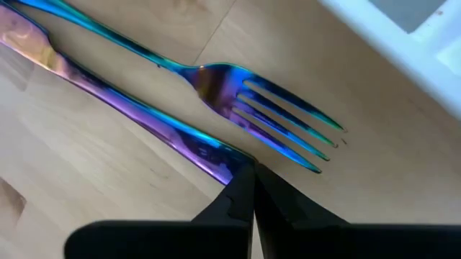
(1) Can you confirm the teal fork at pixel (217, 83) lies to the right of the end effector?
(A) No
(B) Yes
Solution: (A)
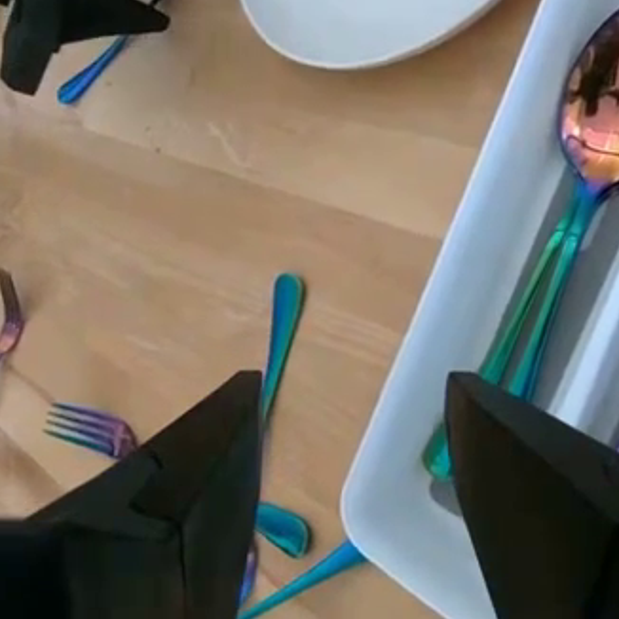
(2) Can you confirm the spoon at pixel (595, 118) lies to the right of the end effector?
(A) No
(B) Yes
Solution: (B)
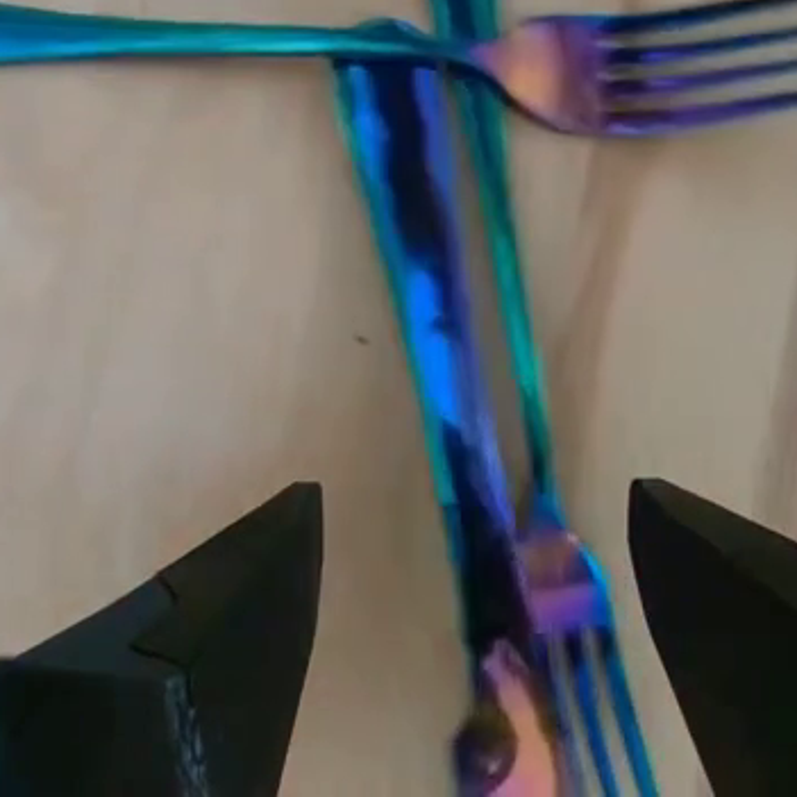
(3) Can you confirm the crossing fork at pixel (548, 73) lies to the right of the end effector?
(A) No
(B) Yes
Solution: (B)
